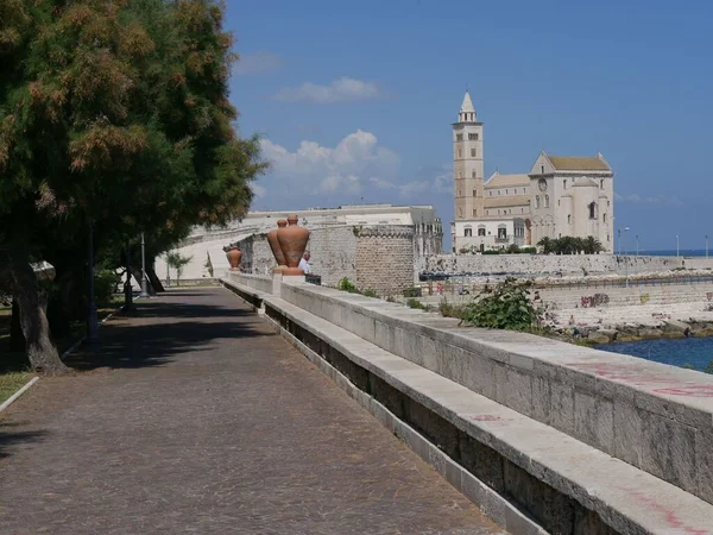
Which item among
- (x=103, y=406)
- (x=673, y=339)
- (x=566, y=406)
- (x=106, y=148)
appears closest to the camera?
(x=566, y=406)

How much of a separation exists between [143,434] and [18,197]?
6.37 m

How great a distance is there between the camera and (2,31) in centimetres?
1462

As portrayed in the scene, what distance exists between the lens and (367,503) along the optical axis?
23.5ft

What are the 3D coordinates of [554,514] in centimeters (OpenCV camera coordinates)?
(99, 124, 536)

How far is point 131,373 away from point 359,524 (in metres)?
9.95

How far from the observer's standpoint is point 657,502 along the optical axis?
14.4 ft

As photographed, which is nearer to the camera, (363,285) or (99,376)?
(99,376)

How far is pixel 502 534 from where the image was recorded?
615 centimetres

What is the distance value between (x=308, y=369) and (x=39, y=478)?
306 inches

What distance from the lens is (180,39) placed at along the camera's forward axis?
21078mm

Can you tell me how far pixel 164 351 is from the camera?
19781mm

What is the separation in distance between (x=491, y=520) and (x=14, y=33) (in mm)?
10904

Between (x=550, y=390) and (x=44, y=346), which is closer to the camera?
(x=550, y=390)

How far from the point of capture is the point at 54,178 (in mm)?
15391

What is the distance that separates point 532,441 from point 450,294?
7250 centimetres

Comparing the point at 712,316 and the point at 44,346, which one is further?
the point at 712,316

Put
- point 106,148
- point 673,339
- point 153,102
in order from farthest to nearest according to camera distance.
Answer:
1. point 673,339
2. point 153,102
3. point 106,148

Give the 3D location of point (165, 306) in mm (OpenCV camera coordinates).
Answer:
(-7032, 1424, 39406)

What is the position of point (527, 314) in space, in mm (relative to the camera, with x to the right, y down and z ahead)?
(1461, 402, 9156)

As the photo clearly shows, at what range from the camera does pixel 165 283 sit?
236 feet

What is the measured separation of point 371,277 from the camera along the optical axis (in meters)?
73.4

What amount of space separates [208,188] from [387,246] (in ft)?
164
